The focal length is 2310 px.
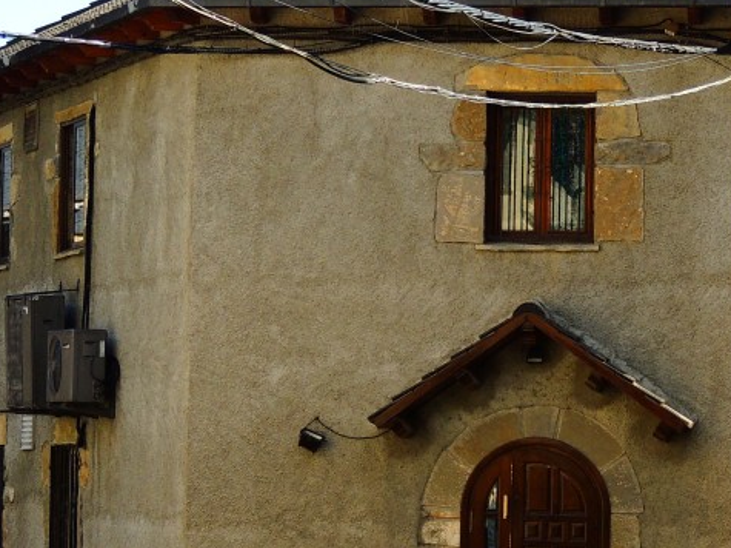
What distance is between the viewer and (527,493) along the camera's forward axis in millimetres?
18883

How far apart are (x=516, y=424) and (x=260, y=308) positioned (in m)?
2.36

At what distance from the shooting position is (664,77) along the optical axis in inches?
748

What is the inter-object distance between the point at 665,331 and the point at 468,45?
9.40ft

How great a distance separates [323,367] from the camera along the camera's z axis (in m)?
19.2

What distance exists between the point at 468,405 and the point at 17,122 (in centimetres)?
688

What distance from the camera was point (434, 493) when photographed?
18.8 m

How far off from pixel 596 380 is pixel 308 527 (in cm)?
266

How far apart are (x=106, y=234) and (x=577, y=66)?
467 cm

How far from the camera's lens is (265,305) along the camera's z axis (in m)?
19.3

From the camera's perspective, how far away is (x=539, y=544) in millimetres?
18865

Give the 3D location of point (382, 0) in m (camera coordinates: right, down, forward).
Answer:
(0.14, -2.21, 18.83)

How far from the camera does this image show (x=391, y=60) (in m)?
19.2

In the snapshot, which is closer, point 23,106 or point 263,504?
point 263,504

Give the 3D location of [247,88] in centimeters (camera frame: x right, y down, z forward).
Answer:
(-98, -154, 1938)

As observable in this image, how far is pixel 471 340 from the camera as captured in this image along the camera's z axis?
1905 centimetres

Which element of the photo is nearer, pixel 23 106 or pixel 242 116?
pixel 242 116

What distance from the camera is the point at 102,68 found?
21097 millimetres

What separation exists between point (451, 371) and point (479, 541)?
1.45 metres

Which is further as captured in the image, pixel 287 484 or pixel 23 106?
pixel 23 106

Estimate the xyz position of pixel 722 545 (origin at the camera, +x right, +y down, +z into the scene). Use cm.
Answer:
(289, 220, 1859)
